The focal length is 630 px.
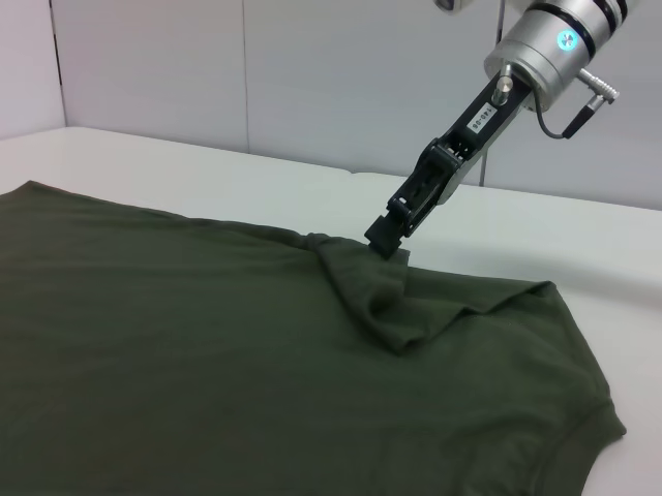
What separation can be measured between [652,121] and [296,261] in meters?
0.475

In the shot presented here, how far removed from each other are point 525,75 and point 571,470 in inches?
10.85

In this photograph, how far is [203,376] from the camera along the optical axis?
0.422 m

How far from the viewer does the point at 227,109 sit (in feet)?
3.332

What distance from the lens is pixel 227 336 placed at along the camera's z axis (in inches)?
18.60

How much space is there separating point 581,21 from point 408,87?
0.419 m

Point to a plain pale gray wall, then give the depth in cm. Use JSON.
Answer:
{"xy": [309, 73], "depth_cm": 93.1}

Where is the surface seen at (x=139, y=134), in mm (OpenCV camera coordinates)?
(-324, -207, 1112)

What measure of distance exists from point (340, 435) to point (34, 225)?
18.53 inches

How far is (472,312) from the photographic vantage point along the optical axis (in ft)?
1.682

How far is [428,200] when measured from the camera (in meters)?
0.496

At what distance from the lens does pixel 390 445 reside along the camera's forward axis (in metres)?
0.361

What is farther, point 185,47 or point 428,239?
point 185,47

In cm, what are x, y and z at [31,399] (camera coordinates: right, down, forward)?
(-18.1, 9.1, 39.4)

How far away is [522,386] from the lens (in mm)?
416

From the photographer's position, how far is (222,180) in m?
0.879

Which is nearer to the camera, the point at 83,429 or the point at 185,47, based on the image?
the point at 83,429

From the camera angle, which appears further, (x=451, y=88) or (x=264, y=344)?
(x=451, y=88)
